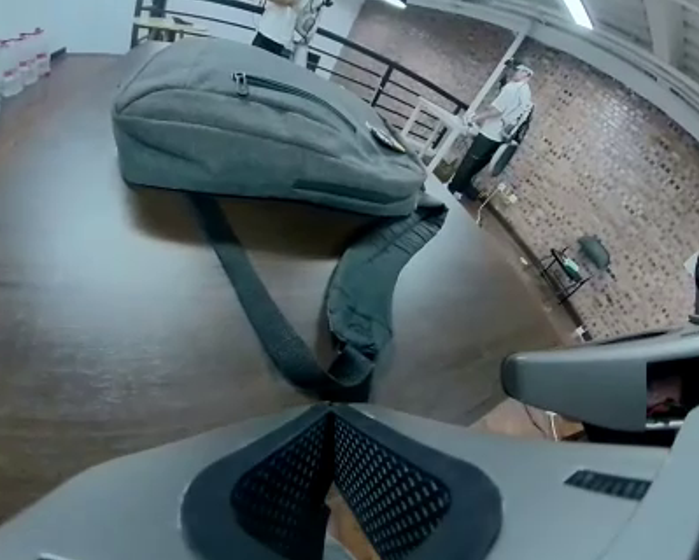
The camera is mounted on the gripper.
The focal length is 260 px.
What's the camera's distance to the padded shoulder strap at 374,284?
About 26.8 centimetres from the camera.
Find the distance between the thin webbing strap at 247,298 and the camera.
21.2 centimetres, roughly.
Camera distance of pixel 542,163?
Roughly 289.2 centimetres from the viewpoint.
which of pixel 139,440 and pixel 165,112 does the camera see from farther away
Pixel 165,112 lies farther out.
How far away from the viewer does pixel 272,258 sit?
Estimated at 24.8 centimetres.
